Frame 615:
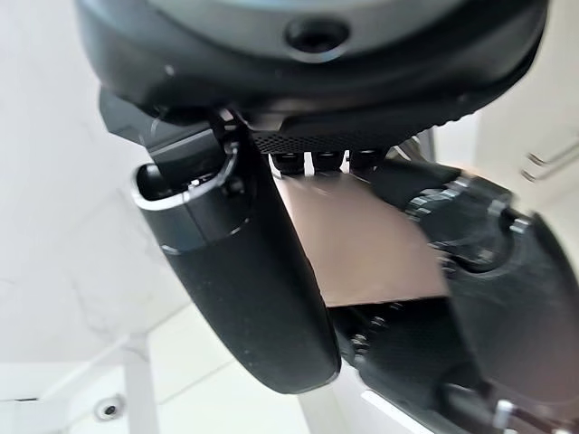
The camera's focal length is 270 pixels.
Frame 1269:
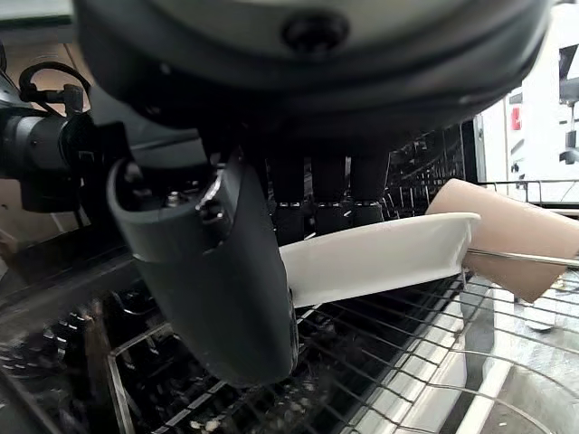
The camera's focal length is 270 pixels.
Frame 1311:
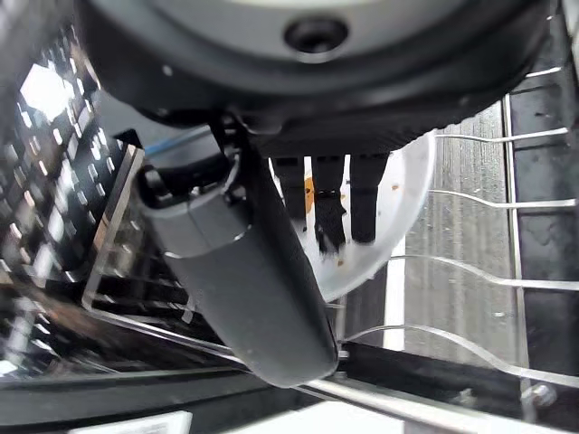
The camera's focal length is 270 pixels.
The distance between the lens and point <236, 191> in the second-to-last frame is 5.9 centimeters.
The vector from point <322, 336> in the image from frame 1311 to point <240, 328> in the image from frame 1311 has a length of 3.0 centimeters.
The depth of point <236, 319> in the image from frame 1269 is 6.9 centimeters.
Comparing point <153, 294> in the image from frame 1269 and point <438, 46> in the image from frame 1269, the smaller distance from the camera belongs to point <438, 46> in the image from frame 1269.
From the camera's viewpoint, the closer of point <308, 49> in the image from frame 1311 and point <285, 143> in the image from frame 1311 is point <308, 49> in the image from frame 1311.
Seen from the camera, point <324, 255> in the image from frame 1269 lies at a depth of 12.2 centimeters.
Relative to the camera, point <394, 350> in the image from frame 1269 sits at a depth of 30.6 centimeters.
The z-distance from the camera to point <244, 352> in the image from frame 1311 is 8.3 centimeters.
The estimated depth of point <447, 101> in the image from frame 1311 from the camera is 4.9 centimeters.
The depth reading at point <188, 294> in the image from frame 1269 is 6.3 centimeters.
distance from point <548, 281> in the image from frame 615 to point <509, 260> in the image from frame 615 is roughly 1.1 centimeters
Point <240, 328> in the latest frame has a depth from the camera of 7.6 centimeters.
